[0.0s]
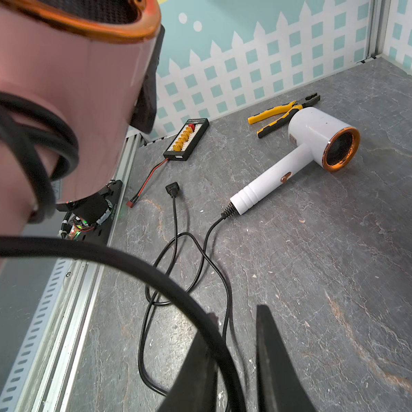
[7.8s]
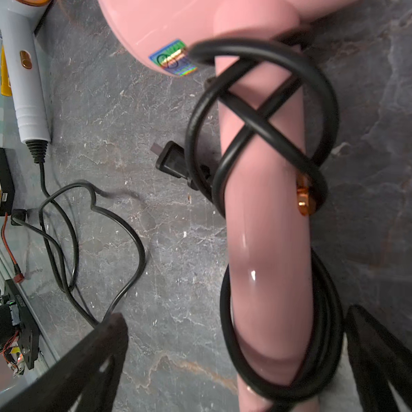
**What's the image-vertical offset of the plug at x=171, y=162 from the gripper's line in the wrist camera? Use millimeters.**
44 mm up.

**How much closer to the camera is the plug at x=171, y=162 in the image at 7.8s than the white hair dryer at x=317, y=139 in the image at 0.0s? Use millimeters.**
241 mm.

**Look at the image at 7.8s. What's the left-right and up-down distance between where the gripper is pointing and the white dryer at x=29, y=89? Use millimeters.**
280 mm to the left; 73 mm up.

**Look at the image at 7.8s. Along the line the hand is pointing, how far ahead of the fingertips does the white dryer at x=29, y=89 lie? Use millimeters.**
278 mm.

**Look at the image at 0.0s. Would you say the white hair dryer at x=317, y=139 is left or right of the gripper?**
Right.

